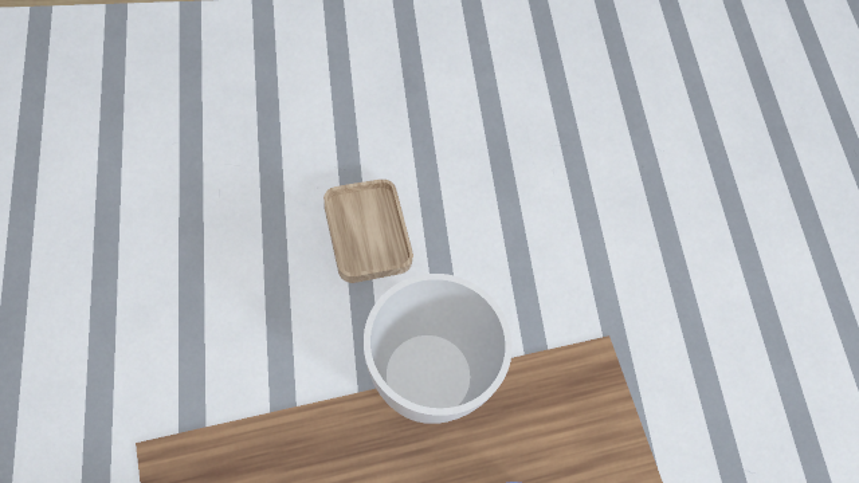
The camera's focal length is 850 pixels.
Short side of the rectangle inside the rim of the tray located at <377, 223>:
0.05 m
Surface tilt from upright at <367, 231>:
90 degrees
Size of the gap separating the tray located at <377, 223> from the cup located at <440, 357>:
0.04 m
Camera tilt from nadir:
27 degrees
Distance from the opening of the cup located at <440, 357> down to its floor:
0.06 m
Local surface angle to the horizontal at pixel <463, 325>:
77 degrees
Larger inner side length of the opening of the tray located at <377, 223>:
0.06 m
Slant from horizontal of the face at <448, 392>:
0 degrees
